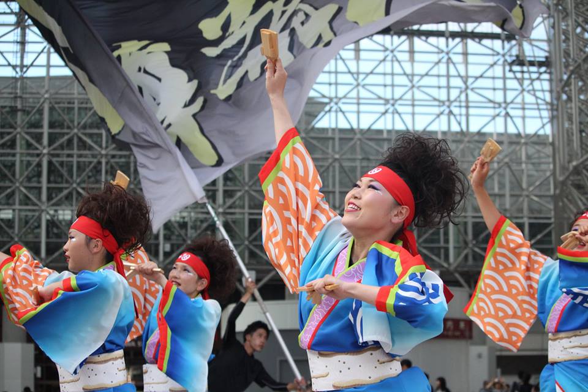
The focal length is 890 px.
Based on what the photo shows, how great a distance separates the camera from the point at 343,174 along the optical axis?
19797 mm

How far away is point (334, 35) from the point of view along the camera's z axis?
7.24 metres

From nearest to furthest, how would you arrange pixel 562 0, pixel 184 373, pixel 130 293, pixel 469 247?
pixel 130 293 < pixel 184 373 < pixel 562 0 < pixel 469 247

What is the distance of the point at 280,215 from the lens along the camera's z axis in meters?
3.22

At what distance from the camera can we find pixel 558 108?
14.9 meters

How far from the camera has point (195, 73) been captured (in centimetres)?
709

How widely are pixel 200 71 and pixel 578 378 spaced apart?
13.0ft

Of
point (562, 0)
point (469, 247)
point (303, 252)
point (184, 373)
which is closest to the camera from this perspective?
point (303, 252)

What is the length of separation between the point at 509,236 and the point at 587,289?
1496mm

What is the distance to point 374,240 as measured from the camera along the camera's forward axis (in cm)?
296

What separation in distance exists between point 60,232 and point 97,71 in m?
12.1

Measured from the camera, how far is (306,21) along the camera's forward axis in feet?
23.7

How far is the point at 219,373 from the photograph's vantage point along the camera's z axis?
5.99 m

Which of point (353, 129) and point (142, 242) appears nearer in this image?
point (142, 242)

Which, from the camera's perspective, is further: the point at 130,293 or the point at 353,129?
the point at 353,129

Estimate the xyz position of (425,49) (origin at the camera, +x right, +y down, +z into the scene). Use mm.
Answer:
(2986, -3304, 20219)

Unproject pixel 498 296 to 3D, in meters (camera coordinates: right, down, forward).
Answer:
(1.22, 0.60, 5.34)

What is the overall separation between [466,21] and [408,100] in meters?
12.2

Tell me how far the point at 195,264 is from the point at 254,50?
2.17 metres

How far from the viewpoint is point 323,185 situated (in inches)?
778

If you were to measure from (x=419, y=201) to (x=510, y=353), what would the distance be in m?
19.2

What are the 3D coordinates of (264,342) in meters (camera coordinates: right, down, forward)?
(-0.21, 1.03, 6.25)

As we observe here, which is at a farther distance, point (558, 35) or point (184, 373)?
point (558, 35)
